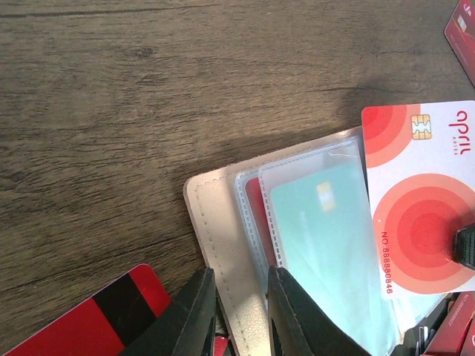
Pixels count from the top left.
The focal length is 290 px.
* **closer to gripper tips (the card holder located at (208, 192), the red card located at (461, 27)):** the card holder
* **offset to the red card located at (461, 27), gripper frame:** 6.3 inches right; 3.3 inches up; 6.5 inches forward
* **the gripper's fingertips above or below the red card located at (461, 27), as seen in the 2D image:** below
